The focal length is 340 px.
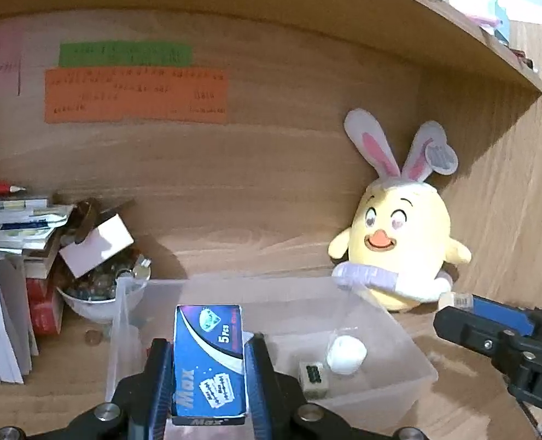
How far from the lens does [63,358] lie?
0.262 metres

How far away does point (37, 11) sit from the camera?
236 millimetres

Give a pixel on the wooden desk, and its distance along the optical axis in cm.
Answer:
(46, 403), 20.9 cm

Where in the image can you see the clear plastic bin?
(401, 348)

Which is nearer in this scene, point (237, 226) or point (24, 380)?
point (24, 380)

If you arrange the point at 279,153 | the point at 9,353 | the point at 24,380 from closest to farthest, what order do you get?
1. the point at 9,353
2. the point at 24,380
3. the point at 279,153

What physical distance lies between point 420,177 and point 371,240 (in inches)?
4.60

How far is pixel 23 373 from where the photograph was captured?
0.219 m

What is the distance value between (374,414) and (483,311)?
12.0 centimetres

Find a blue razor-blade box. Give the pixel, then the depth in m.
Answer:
(208, 368), 0.104 m

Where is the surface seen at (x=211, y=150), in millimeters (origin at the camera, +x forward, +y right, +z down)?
(391, -68, -84)

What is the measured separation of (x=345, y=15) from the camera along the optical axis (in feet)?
0.931

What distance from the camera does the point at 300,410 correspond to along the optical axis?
0.248ft

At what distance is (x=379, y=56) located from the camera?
1.421 ft

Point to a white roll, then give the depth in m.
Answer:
(345, 348), 0.323 m

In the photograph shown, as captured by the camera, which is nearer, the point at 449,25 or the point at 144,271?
the point at 449,25

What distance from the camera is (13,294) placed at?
213 millimetres

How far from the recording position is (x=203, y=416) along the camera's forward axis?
93mm

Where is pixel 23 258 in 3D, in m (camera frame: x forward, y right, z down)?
(0.232, -0.213, 0.028)

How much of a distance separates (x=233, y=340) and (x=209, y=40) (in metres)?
0.339

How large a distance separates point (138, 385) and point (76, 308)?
0.266 meters
